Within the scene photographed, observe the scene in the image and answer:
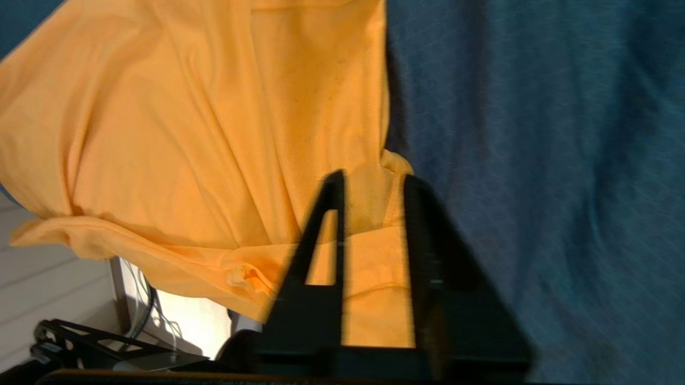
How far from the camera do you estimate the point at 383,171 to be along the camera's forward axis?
184mm

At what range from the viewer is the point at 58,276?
1.22 m

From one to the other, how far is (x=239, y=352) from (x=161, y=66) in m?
0.45

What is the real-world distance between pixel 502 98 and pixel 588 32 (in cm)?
4.2

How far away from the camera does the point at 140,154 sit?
286 millimetres

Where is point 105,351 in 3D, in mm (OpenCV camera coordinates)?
(-353, 231, 511)

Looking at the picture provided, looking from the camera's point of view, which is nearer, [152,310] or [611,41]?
[611,41]

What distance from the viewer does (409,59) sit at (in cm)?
18.1

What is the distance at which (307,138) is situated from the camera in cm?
20.6

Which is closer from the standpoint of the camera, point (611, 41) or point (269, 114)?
point (611, 41)

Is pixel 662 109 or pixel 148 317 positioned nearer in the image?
pixel 662 109

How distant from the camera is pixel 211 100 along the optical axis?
0.743 feet

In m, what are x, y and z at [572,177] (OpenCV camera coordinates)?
(0.107, -0.009, 0.160)

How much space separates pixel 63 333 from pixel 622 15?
752 mm

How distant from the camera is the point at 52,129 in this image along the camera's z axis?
31.4 cm

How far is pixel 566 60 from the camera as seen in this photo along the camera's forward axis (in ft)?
0.48

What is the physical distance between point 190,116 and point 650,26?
253mm
